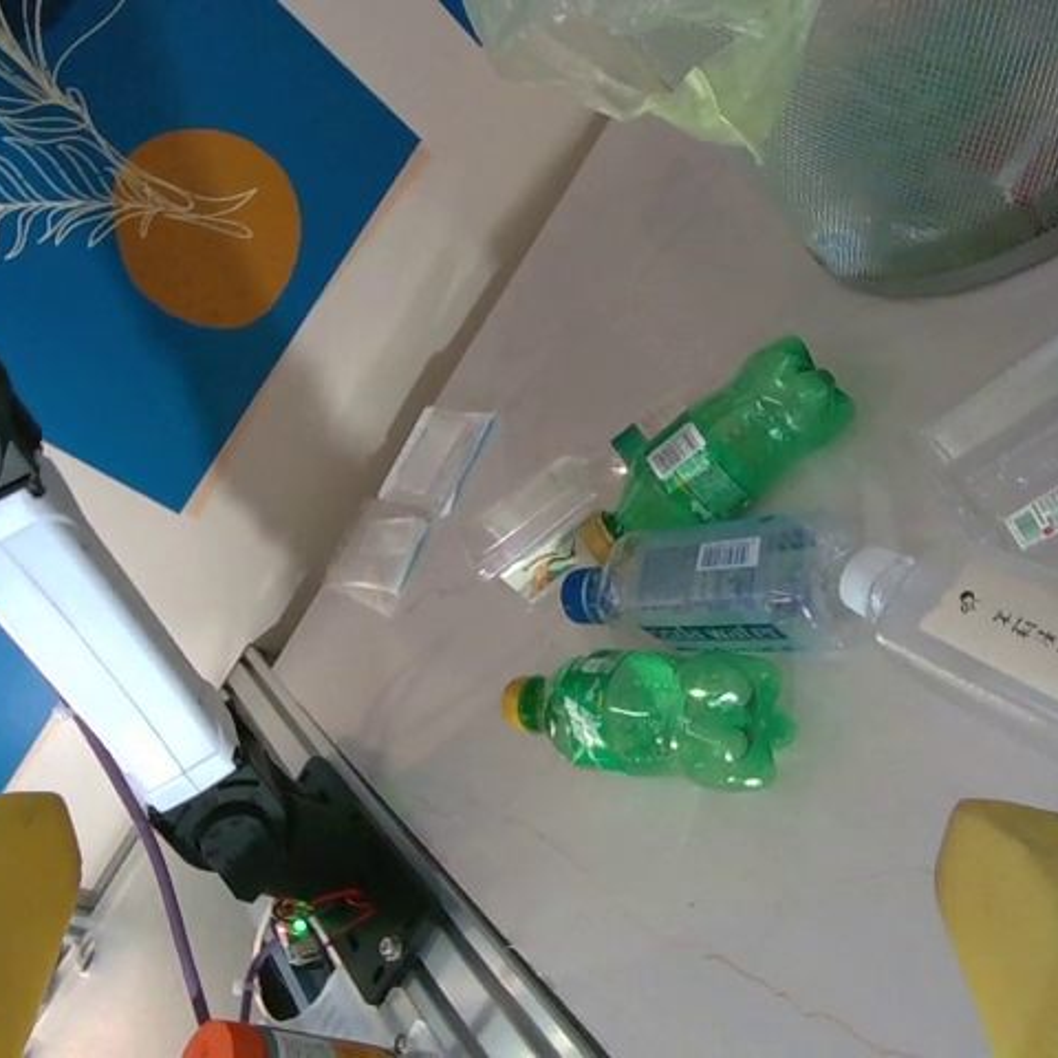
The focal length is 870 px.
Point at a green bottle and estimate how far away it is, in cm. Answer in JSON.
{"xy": [660, 717], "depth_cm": 39.2}
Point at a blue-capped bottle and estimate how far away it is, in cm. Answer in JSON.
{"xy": [732, 585], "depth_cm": 39.7}
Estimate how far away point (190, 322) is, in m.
0.741
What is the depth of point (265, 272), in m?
0.764
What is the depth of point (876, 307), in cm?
49.2
